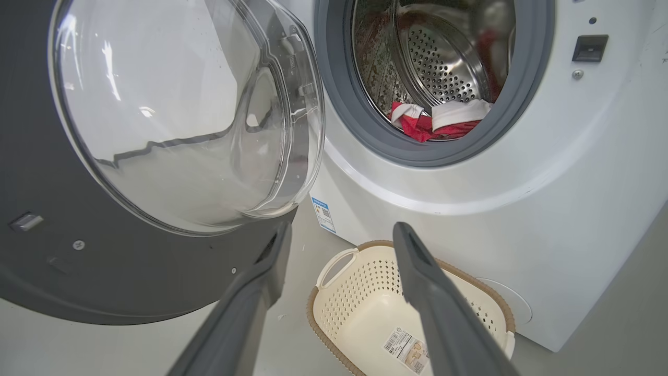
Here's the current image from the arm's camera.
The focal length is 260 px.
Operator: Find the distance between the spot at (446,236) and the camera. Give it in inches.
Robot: 17.3
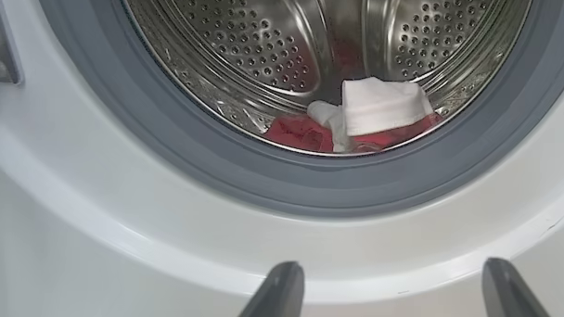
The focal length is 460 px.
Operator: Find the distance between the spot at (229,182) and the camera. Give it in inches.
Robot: 14.0
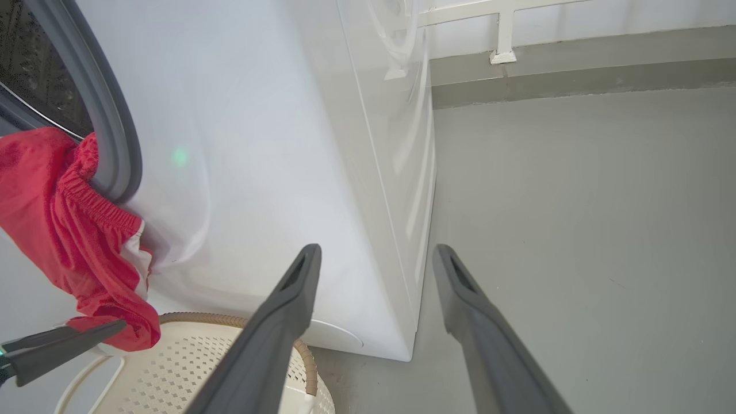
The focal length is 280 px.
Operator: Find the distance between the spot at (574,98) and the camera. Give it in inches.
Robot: 30.0
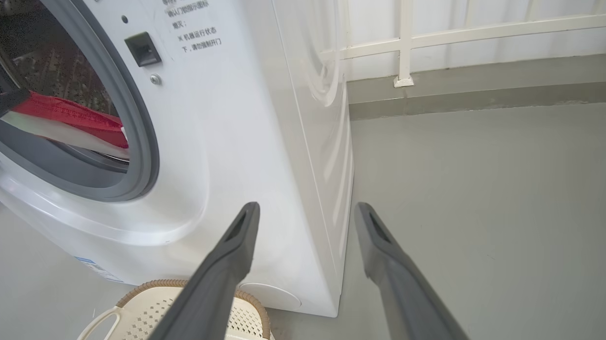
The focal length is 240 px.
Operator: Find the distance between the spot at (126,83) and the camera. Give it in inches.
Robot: 8.0
